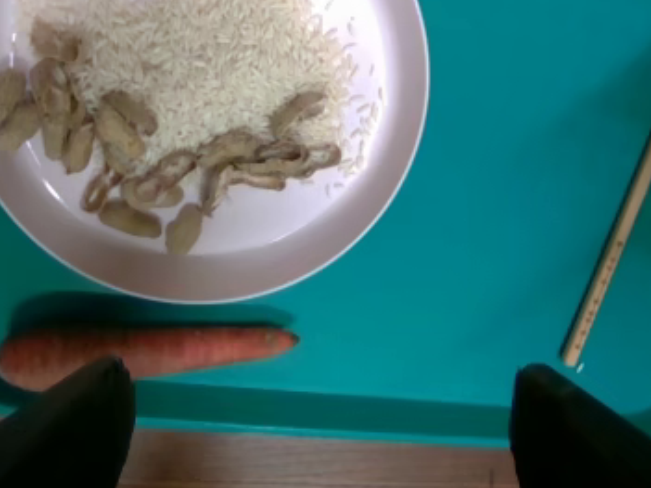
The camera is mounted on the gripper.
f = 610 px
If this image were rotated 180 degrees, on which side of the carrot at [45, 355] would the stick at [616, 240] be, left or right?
left
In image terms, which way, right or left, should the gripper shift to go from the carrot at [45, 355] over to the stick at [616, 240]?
right
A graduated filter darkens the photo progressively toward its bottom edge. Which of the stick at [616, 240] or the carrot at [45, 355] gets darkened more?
the carrot
